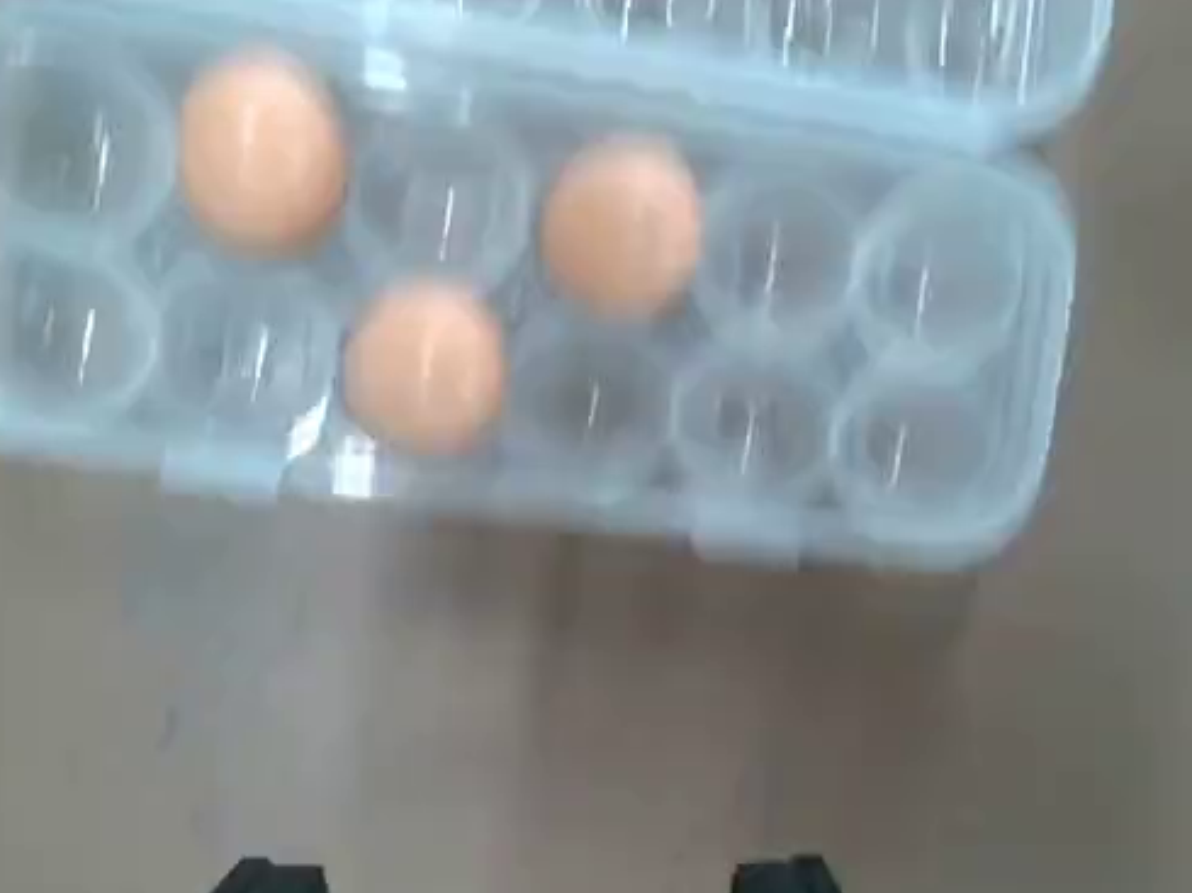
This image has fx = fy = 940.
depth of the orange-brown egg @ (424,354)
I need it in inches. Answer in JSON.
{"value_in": 9.1}
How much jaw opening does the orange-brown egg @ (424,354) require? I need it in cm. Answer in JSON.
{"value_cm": 4.0}
